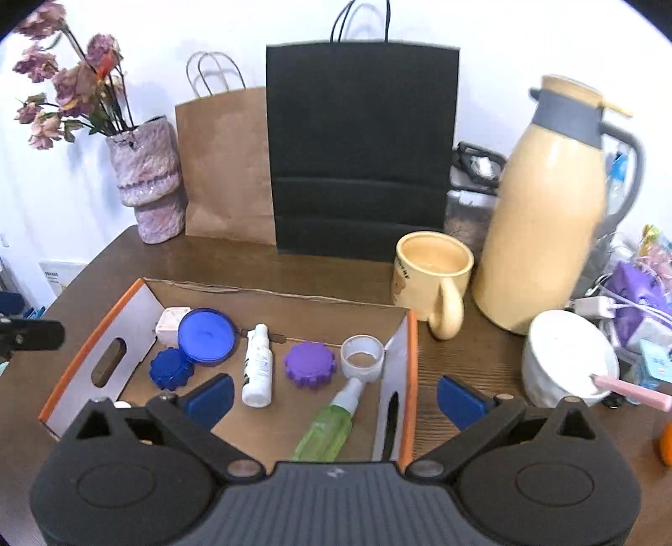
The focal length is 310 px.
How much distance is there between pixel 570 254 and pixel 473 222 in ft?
0.53

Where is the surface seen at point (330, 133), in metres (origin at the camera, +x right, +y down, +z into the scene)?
(-0.009, -0.223, 0.369)

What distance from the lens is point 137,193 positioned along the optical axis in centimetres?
45.6

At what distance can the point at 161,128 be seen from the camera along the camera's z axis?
42.5 cm

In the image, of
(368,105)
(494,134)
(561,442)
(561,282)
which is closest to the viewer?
(561,442)

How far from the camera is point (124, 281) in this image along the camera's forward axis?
1.499 ft

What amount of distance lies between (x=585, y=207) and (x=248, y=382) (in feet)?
1.26

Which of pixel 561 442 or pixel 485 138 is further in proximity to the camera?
pixel 485 138

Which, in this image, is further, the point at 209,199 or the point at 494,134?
the point at 209,199

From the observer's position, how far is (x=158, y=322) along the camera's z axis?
13.17 inches

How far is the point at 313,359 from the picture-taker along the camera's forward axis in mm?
316

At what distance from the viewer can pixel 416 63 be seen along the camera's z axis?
28.5cm

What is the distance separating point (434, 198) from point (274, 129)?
240 mm

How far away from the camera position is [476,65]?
33.9 centimetres

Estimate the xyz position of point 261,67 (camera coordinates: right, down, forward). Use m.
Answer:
(-0.125, -0.387, 0.396)

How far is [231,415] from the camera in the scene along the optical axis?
0.933 ft

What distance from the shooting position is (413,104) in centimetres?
32.0

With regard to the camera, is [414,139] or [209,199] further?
[209,199]

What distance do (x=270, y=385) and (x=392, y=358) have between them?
12.2 centimetres

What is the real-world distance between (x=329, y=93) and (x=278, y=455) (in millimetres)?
413

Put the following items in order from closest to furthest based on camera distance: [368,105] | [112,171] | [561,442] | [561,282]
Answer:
[561,442]
[561,282]
[368,105]
[112,171]

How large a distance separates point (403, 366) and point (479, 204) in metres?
0.27

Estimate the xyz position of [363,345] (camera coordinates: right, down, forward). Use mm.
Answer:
(27, 44, 323)
